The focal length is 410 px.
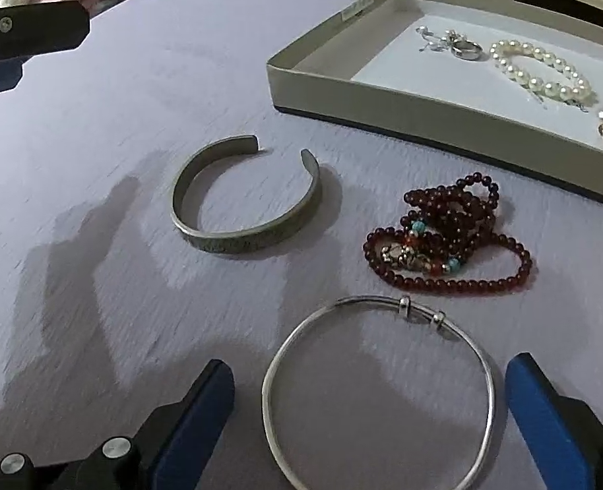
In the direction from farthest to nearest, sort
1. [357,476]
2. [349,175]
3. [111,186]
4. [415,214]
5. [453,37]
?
1. [453,37]
2. [111,186]
3. [349,175]
4. [415,214]
5. [357,476]

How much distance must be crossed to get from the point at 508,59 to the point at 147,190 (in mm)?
241

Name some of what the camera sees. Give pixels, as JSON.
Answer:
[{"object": "pearl bracelet", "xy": [543, 70]}, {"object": "grey tray", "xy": [306, 74]}, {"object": "grey cuff bracelet", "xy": [247, 206]}, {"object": "thin silver bangle", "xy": [380, 407]}, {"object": "ring charm", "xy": [454, 44]}]

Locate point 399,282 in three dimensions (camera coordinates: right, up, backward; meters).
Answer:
(0.033, -0.013, -0.135)

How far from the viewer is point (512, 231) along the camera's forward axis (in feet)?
0.471

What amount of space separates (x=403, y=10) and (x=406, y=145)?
0.620 feet

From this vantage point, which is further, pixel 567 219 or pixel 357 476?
pixel 567 219

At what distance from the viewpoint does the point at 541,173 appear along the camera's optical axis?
0.161 meters

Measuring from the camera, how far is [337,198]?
16.7 cm

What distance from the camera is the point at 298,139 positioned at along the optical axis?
0.646 ft

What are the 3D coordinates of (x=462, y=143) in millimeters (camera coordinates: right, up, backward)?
(70, 46, -167)

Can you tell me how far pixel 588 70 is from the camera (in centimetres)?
21.8

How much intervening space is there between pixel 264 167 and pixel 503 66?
0.165 meters

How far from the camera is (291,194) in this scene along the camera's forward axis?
6.80 inches

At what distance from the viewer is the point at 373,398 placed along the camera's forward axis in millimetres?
114

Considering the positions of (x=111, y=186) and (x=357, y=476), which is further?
(x=111, y=186)

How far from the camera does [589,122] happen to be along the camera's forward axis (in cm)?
18.0

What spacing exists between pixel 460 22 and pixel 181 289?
0.291m
